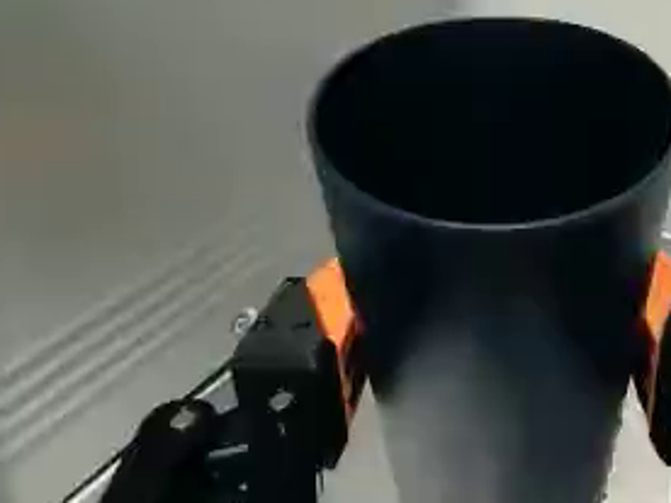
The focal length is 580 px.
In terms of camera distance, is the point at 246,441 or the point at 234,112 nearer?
the point at 246,441

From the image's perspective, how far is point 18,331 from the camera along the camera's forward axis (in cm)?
23.5

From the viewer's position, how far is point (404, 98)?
13.7 cm

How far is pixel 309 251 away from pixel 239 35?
0.118 meters

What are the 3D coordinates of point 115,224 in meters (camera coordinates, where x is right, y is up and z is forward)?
(-0.078, 0.012, 0.243)

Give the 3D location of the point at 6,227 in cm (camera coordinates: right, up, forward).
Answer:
(-10.1, 1.1, 21.8)

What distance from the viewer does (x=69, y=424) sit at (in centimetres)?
26.3

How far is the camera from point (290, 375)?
0.130m

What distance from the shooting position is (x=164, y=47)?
22.7 cm

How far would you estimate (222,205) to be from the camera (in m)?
0.271

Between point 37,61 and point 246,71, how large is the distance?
0.075 metres

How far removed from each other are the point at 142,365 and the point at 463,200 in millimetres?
170

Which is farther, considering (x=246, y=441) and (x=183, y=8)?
(x=183, y=8)

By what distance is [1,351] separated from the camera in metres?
0.234

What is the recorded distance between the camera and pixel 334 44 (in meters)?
0.280

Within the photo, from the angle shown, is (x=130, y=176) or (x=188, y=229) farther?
(x=188, y=229)

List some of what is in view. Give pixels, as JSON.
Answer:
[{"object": "dark cup", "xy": [502, 390]}]

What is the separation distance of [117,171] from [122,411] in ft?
0.332
